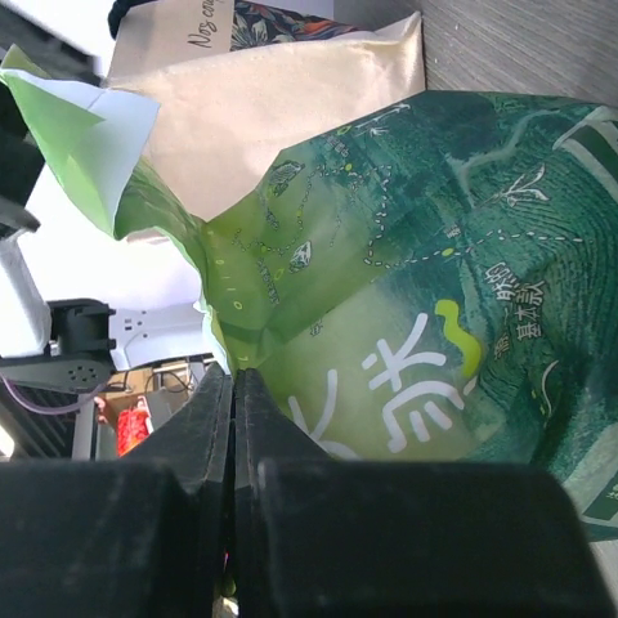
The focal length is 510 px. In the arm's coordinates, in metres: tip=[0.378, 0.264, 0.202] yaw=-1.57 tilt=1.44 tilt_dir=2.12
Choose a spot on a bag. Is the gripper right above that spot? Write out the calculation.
Bag: at (431, 276)
Where the gripper would land: (286, 361)
Error right in the picture ≈ -0.017 m, after correcting for the viewing angle (in raw pixels, the point is right of the landing spot)
Error up in the picture ≈ 0.010 m
Picture right, in the arm's axes = (cos(yaw), sin(yaw)) = (cos(-1.57), sin(-1.57)) = (0.001, -1.000)
Picture up, in the arm's axes = (-sin(yaw), cos(yaw)) = (1.000, 0.001)
Move = error right × picture right + error up × picture up = -0.017 × (0.001, -1.000) + 0.010 × (1.000, 0.001) = (0.010, 0.017) m
New position = tip + move = (0.378, 0.264) + (0.010, 0.017) = (0.388, 0.281) m
Distance to move = √(0.010² + 0.017²) = 0.01972 m
Lined up (within 0.02 m)? 0.01972 < 0.02, so yes
